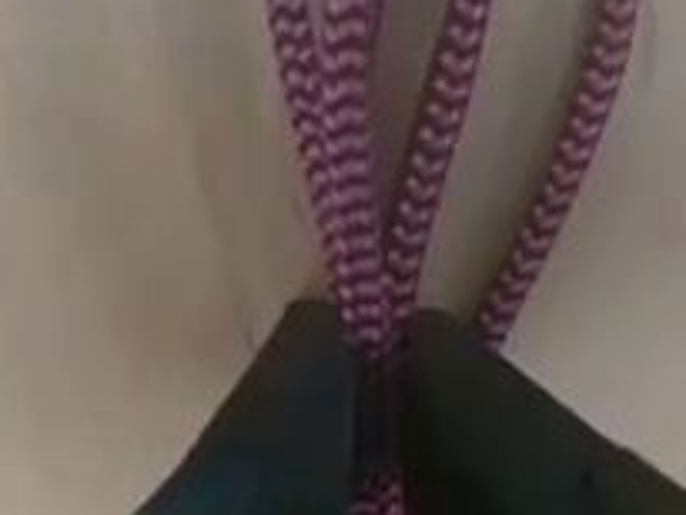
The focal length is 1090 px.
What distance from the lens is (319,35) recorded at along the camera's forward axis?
93mm

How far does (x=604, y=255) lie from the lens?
4.08 inches

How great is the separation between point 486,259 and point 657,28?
0.026 meters

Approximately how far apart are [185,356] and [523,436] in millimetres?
38

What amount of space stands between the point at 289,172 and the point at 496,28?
0.073 feet

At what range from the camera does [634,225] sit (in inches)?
4.05

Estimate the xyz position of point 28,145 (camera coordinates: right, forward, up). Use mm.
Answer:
(-28, 97, 10)

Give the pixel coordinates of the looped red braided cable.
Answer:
(409, 45)

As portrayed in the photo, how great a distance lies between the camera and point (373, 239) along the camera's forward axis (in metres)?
0.098

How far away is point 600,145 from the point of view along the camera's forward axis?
0.100 metres

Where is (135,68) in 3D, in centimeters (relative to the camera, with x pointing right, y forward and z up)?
(-1.8, 9.5, 1.7)

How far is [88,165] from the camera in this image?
0.322 feet

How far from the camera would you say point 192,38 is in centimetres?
9.5

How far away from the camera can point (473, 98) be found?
0.098 metres

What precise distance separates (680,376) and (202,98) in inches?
2.11
